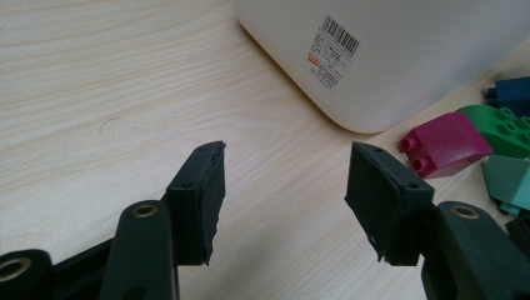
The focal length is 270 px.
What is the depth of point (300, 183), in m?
0.157
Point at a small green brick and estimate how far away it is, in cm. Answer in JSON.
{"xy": [503, 129], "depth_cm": 19.3}
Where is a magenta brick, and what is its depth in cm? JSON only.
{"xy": [444, 145], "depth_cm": 16.6}
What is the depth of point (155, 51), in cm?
19.4
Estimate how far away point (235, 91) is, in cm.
18.8
